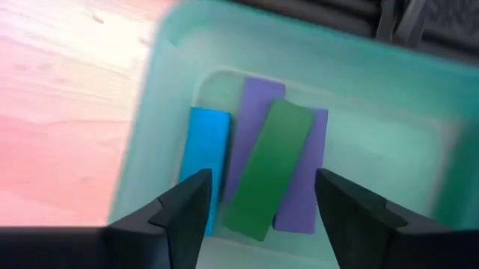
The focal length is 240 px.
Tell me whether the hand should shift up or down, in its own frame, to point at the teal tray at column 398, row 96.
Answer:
up
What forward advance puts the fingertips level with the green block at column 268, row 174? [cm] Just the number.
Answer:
2.1
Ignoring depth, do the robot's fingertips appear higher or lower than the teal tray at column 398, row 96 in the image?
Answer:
lower
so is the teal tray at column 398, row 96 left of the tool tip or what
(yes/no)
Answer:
no
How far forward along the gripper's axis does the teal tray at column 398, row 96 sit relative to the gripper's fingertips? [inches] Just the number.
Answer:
2.3
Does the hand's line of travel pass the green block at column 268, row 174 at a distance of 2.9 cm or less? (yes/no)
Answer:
yes
